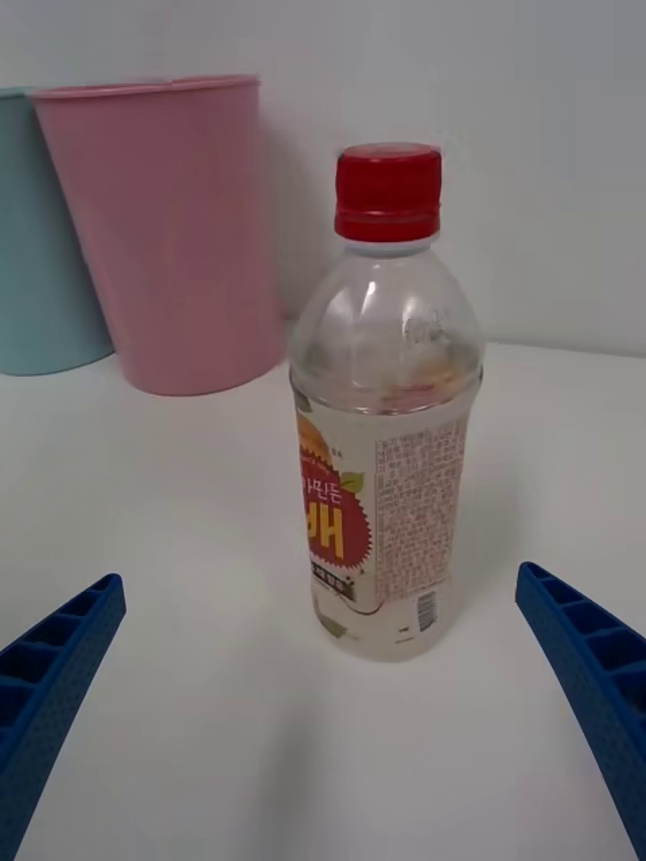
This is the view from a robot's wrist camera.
1. how far away is the bottle at pixel 386,371 from the light blue bin at pixel 47,303
Give it in cm. Digits only.
41.0
2. how long is the pink bin at pixel 168,213
Give it in cm. Digits only.
21.9
3. The pink bin at pixel 168,213 width, in cm? Digits only.
14.1
4. Report the point-to-point distance between the label at pixel 380,515 and the pink bin at pixel 168,213. Give it in cm. Digits only.
28.4
5. What gripper opening do I need for the bottle, in cm? Digits only.
5.9
6. Which one's nearer, the light blue bin at pixel 47,303 or the label?
label
